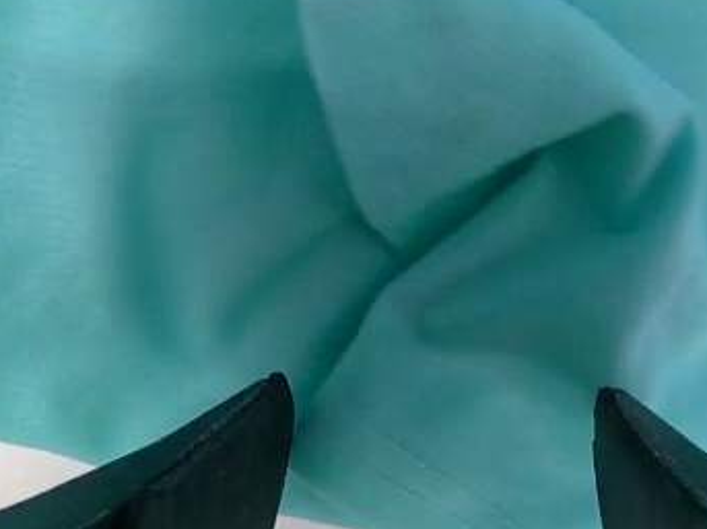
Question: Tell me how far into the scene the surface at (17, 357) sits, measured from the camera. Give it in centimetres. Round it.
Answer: Depth: 15 centimetres.

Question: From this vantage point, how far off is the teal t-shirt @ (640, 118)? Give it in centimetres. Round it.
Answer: 14 centimetres or so.

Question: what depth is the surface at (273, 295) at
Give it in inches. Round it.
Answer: Depth: 6 inches.

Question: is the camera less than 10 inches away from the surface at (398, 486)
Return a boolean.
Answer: true

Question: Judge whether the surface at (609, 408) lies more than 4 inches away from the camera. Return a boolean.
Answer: true

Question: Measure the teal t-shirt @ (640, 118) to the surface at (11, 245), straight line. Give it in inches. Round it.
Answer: Somewhere around 4 inches.

